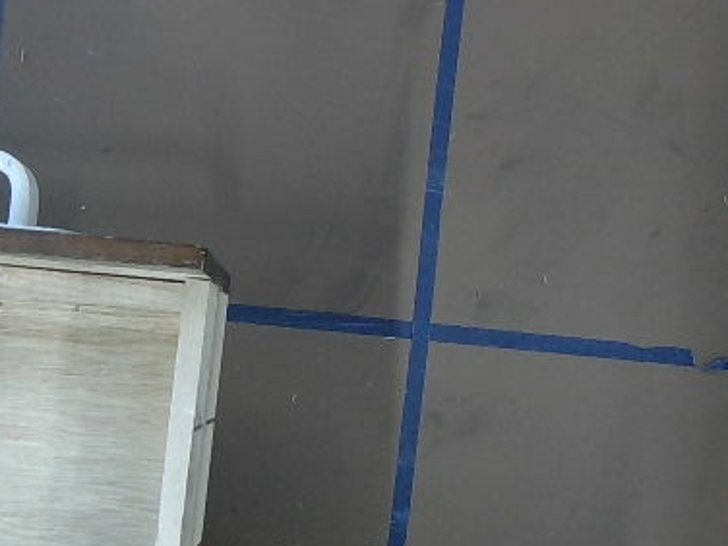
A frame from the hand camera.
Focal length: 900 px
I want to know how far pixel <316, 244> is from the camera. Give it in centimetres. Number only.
49.1
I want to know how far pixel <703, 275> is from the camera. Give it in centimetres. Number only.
49.6
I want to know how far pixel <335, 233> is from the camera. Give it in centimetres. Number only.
49.1
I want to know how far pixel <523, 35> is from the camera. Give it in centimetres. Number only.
49.0
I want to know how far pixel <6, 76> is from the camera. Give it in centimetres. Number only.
48.5
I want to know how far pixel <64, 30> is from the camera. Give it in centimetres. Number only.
48.4
